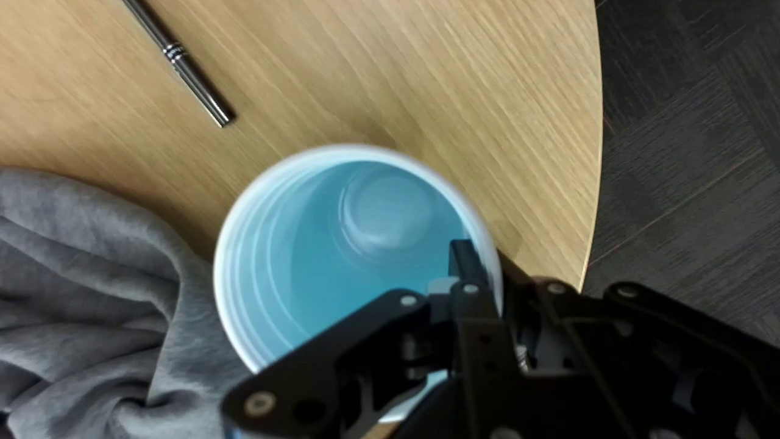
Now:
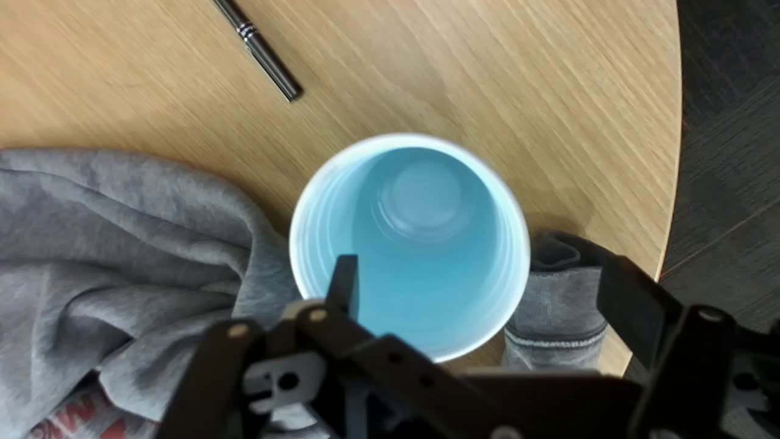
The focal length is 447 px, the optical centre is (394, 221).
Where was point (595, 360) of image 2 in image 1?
hidden
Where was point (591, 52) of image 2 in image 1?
[522, 94]
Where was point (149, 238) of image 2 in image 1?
[64, 271]
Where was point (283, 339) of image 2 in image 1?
on the gripper
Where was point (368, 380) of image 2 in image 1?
on the gripper
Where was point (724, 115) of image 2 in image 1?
[644, 121]
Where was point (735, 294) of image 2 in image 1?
[648, 285]
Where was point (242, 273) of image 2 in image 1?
[169, 316]
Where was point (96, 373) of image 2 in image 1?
[4, 415]
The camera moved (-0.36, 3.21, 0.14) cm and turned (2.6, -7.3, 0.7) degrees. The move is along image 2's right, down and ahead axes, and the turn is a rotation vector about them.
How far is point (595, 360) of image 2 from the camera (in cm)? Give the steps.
Match in image 1: hidden, so can't triangulate
Depth by eye ≈ 27.6 cm
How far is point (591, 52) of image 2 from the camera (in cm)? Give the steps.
Match in image 1: (522, 94)
Lens distortion: small
Without the rotation = (522, 94) rotated by (-2.6, 7.3, -0.7) degrees = (583, 108)
Shift in y = 108 - 52 = 56 px
Pixels from centre = 108 - 221 = -113 px
Depth = (focal length × move down - pixels from centre × move ahead) / shift = (447 × 3.21 - (-113) × 0.14) / 56 = (1434.87 - (-15.82)) / 56 = 1450.69 / 56 = 25.9 cm
